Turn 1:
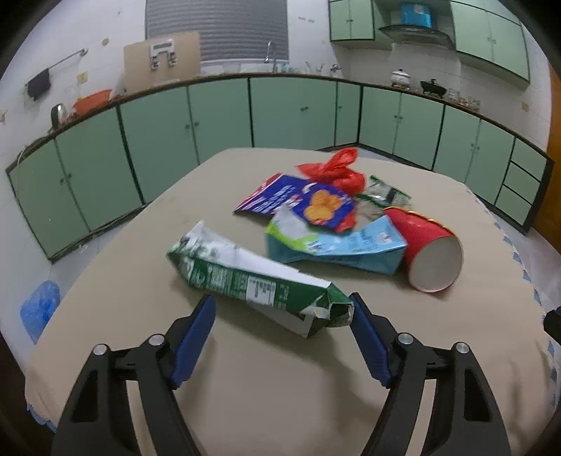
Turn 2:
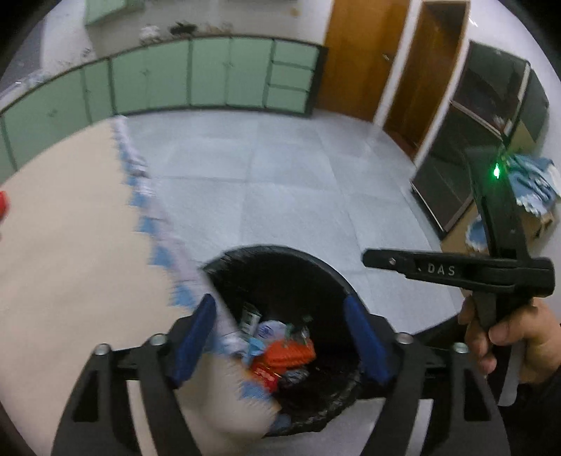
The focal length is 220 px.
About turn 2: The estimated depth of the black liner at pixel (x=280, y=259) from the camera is 41.2 centimeters.
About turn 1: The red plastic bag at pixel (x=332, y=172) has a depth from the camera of 24.3 centimeters.
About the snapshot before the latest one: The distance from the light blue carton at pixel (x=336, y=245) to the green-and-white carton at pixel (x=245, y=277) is 8.6 centimeters.
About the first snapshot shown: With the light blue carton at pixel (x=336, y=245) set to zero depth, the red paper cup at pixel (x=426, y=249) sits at -3.9 centimeters.
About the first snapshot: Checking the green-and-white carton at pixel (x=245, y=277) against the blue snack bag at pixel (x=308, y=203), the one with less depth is the green-and-white carton.
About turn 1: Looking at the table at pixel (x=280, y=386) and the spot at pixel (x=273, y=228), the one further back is the spot at pixel (x=273, y=228).
